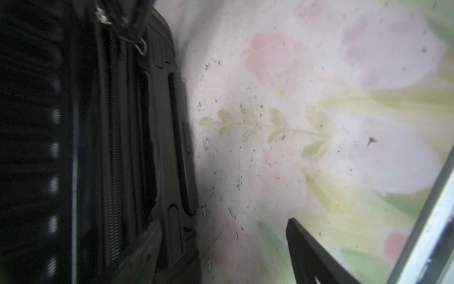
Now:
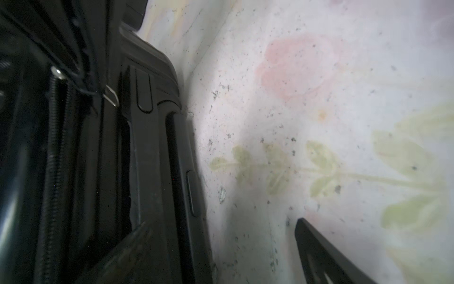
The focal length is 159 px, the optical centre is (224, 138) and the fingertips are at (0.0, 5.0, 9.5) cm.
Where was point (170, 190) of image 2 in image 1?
[171, 133]
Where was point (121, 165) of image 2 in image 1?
[140, 105]
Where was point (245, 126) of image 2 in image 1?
[229, 94]
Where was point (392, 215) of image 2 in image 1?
[306, 151]
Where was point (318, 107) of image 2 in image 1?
[280, 86]
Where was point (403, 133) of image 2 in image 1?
[320, 106]
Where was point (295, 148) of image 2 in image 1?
[262, 112]
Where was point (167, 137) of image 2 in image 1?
[168, 93]
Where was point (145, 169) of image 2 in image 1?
[161, 110]
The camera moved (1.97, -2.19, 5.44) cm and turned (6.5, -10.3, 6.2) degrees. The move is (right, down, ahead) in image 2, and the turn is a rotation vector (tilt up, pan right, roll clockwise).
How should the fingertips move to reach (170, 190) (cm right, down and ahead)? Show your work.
In image 1: (171, 133)
Lens distortion: small, but non-square pixels can throw off triangulation
Estimated depth ≈ 13.8 cm
Right of the camera ≈ -4.6 cm
Down from the camera ≈ 4.2 cm
Offset = (right, down, depth) − fingertips = (-4.6, 4.2, 13.8) − (0.0, 5.0, 9.5) = (-4.6, -0.8, 4.3) cm
If I closed now, would that point be between the fingertips? no
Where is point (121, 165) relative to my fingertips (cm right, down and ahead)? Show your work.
In image 1: (140, 105)
Lens distortion: small
Without the rotation = (140, 105) rotated by (-6.5, 10.3, -6.2) degrees = (173, 132)
Shift in x = 173 − 121 = 52 px
Pixels from centre = 173 − 224 = -51 px
Depth = (focal length × move right − pixels from centre × move ahead) ÷ shift = (159 × 1.97 − (-51) × 5.44) ÷ 52 = (313.23 − (-277.44)) ÷ 52 = 590.67 ÷ 52 = 11.4 cm
Right of the camera = (x − centre x) × depth ÷ focal length = (121 − 224) × 11.4 ÷ 159 = -7.4 cm
Down from the camera = (y − centre y) × depth ÷ focal length = (165 − 138) × 11.4 ÷ 159 = 1.9 cm
Offset = (right, down, depth) − fingertips = (-7.4, 1.9, 11.4) − (0.0, 5.0, 9.5) = (-7.4, -3.1, 1.9) cm
If I closed now, would that point be between the fingertips? no
